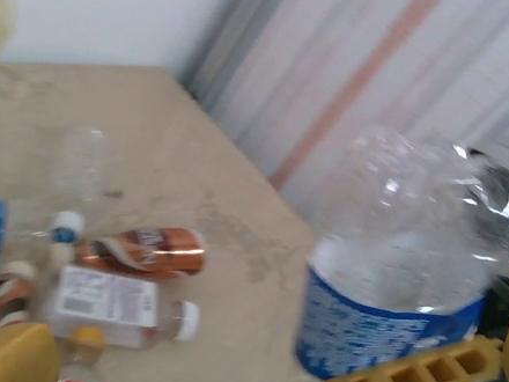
Prompt: How close are the fingertips to the brown-orange labelled bottle near (144,249), distance-wise?
Response: Straight-line range from the fingertips to the brown-orange labelled bottle near (144,249): 16.3 inches.

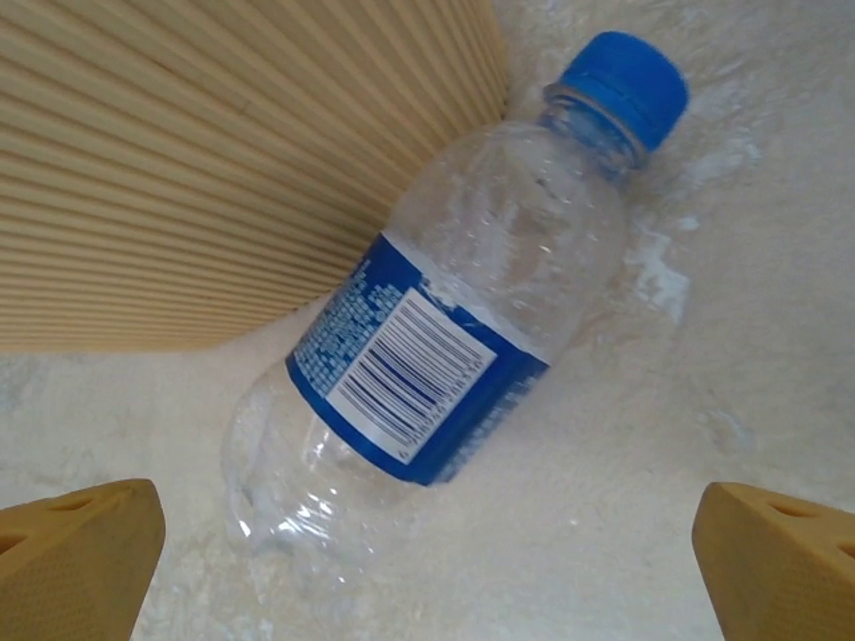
Prompt: How close are the fingertips to the blue-labelled bottle near (441,362), distance-wise?
Response: Straight-line range from the fingertips to the blue-labelled bottle near (441,362): 1.3 inches.

